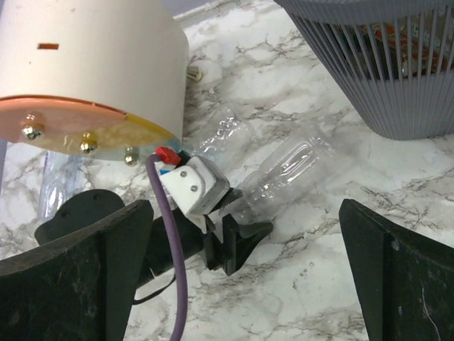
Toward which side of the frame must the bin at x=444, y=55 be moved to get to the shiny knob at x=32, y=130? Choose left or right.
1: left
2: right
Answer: 1
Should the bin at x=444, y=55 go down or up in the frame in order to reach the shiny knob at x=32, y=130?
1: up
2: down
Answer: 2
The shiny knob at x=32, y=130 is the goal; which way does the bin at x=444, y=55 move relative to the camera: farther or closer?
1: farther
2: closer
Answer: 1
